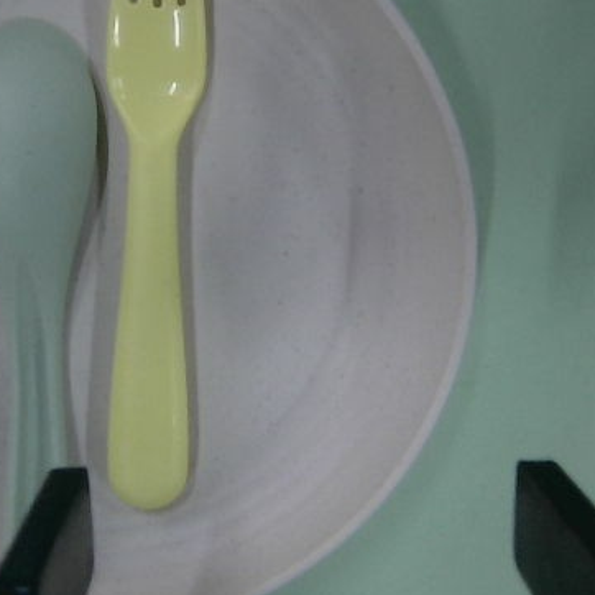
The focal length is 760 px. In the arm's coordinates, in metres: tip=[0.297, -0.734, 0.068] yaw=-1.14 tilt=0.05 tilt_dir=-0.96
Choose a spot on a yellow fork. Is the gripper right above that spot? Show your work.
Yellow fork: at (156, 28)
Spot straight below the gripper: (275, 392)
Offset right in the picture ≈ -0.029 m
Offset up in the picture ≈ 0.102 m
Picture right, in the arm's axes = (cos(yaw), sin(yaw)) = (cos(-1.14), sin(-1.14)) = (0.418, -0.909)
Picture up, in the arm's axes = (-sin(yaw), cos(yaw)) = (0.909, 0.418)
Move = offset right × picture right + offset up × picture up = -0.029 × (0.418, -0.909) + 0.102 × (0.909, 0.418) = (0.081, 0.069) m
Goal = tip + move = (0.297, -0.734) + (0.081, 0.069) = (0.378, -0.665) m
Length of the move = √(0.081² + 0.069²) = 0.106 m
Lined up (within 0.02 m)? 0.106 ≥ 0.02, so no
